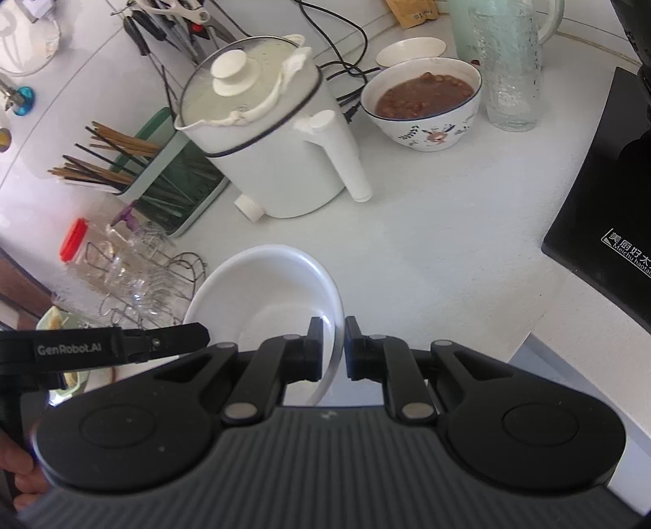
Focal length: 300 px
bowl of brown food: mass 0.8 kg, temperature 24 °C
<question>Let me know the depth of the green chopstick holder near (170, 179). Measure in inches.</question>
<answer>17.2in</answer>
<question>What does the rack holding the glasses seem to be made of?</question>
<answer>It seems to be made of metal wire.</answer>
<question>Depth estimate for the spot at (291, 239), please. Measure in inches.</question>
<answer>14.6in</answer>
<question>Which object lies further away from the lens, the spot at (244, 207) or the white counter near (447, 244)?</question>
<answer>the spot at (244, 207)</answer>
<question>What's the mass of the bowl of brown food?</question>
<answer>0.8 kg</answer>
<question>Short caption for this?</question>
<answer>Robot gripper over a kitchen counter</answer>
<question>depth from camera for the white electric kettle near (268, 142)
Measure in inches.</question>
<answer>11.0in</answer>
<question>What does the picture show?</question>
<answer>A black gripper reaches toward a white bowl on a kitchen counter, with a white electric pot, chopsticks, glasses and a bowl of brown food nearby.</answer>
